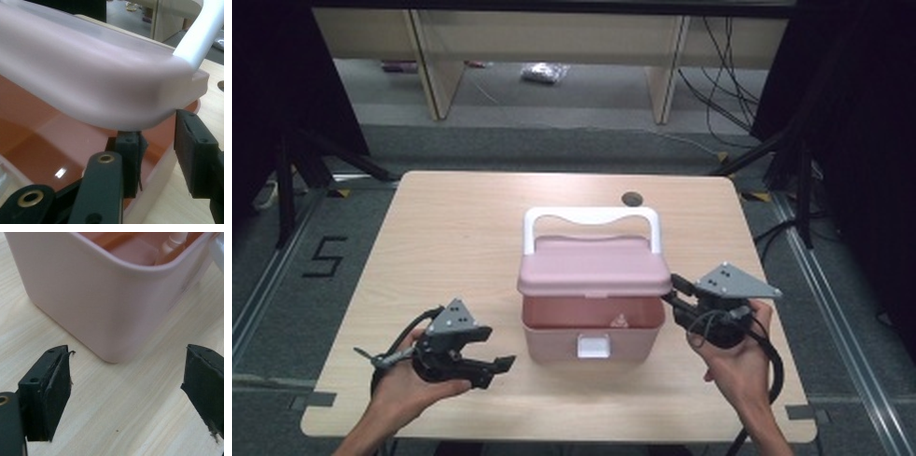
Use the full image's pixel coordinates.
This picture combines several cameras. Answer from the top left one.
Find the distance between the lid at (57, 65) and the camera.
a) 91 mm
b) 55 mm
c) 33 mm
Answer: a)
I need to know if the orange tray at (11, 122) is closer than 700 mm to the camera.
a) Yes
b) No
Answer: a)
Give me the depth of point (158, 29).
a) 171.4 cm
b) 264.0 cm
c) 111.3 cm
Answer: a)
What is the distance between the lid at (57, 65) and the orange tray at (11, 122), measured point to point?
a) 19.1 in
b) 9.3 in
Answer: b)
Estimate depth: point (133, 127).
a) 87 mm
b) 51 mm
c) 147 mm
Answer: a)
